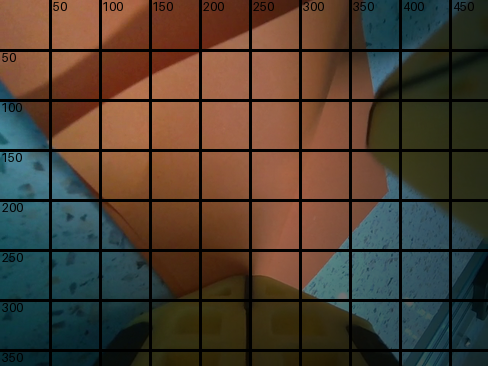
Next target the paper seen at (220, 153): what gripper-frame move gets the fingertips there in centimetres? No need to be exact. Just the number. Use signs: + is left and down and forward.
(1, -5, 0)

